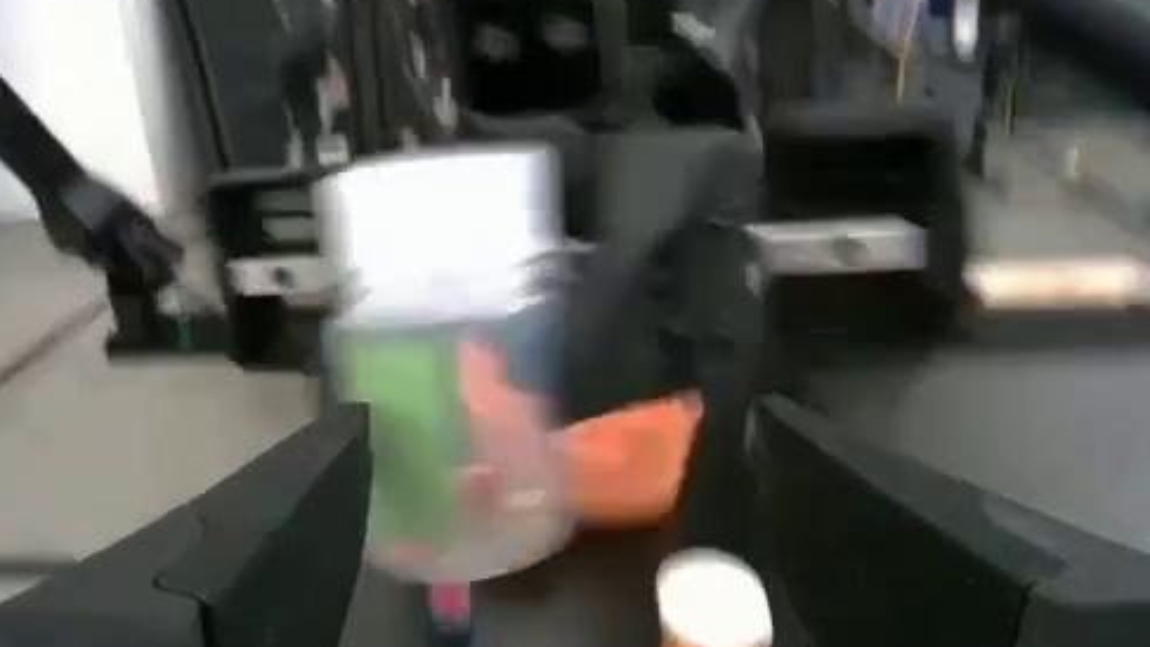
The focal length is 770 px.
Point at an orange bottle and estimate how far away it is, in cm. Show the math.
Location: (711, 634)
Opposite edges: (660, 643), (770, 643)
Span in the image = 770 - 660 = 110 px
True span ≈ 4.4 cm
Distance from the camera = focal length · true span / span in the image = 770 · 4.4 / 110 = 30.8 cm
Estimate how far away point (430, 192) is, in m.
0.106
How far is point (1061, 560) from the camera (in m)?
0.061
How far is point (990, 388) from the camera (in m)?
0.599
